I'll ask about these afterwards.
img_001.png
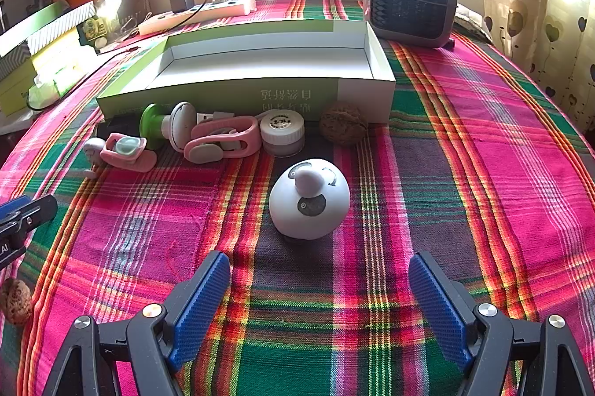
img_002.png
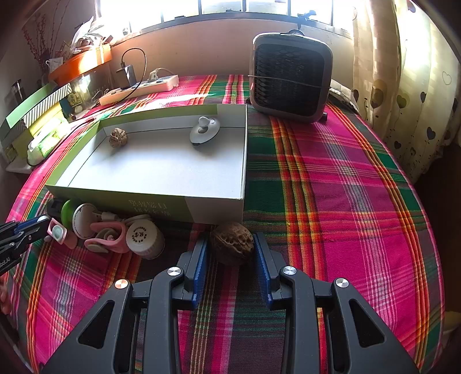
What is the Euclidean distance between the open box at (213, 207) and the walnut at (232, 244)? 2.8 cm
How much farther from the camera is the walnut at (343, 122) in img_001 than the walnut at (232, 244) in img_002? 5.5 cm
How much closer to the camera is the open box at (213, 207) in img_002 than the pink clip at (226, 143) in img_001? 4.2 cm
